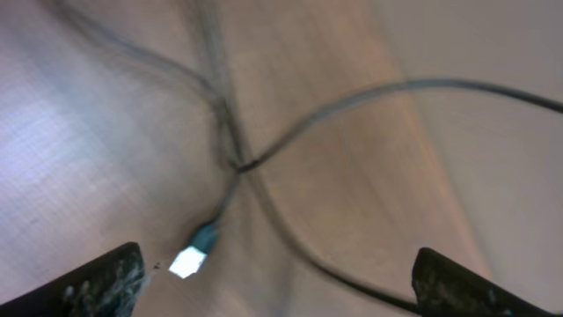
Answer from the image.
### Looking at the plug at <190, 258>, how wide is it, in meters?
0.015

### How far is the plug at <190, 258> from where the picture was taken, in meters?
0.180

